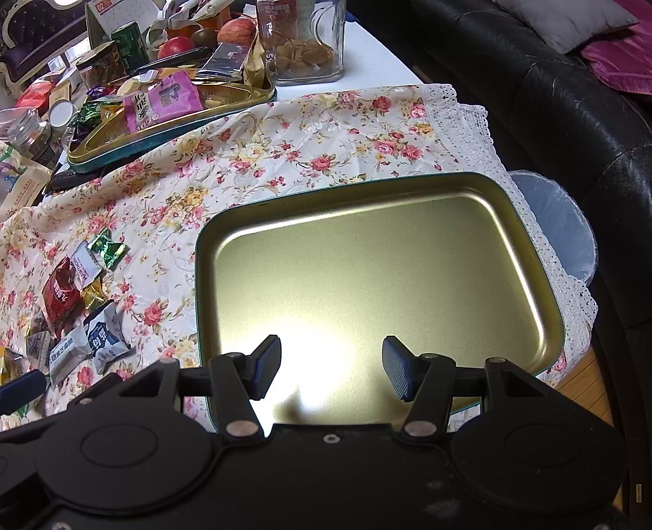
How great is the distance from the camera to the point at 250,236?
0.279 m

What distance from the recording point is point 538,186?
0.400 metres

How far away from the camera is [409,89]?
1.119 feet

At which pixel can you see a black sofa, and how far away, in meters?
[571,102], 0.383 meters

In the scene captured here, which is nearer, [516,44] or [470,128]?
[470,128]

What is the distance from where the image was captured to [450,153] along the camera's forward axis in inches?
13.31

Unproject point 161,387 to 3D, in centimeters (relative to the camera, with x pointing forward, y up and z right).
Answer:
(6.8, -3.2, -4.7)

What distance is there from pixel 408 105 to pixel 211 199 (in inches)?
10.82

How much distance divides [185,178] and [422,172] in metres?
0.274

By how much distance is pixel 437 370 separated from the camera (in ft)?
0.267

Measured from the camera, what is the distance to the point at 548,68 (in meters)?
0.413

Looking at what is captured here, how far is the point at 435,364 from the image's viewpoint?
0.280 ft

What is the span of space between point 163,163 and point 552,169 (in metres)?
0.697

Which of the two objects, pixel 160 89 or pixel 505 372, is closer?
pixel 505 372

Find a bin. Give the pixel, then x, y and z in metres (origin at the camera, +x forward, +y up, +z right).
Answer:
(567, 232), at (0.395, 0.059, 0.388)

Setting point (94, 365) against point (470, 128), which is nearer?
point (94, 365)

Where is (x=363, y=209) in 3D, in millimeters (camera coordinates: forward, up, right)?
(293, 57, 29)

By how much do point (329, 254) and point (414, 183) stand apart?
11.1 centimetres

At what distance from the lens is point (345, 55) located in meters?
0.455
